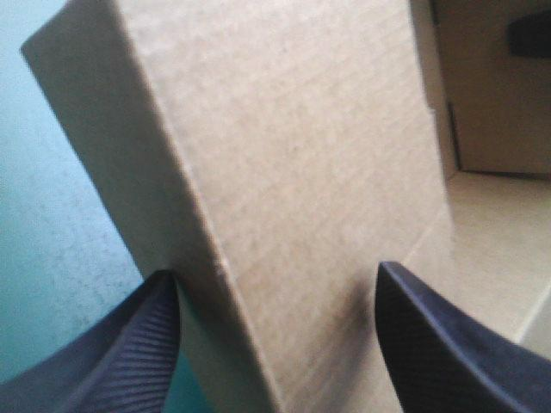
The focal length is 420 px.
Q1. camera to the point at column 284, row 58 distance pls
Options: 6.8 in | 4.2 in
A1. 4.2 in

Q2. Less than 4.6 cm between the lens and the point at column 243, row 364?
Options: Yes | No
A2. No

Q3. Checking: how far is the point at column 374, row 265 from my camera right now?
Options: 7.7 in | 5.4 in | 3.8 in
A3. 5.4 in

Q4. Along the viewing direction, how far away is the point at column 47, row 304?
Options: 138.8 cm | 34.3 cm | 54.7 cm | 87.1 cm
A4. 34.3 cm

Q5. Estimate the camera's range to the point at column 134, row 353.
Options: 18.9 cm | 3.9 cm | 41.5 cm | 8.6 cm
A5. 8.6 cm

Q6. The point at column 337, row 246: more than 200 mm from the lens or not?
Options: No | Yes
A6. No

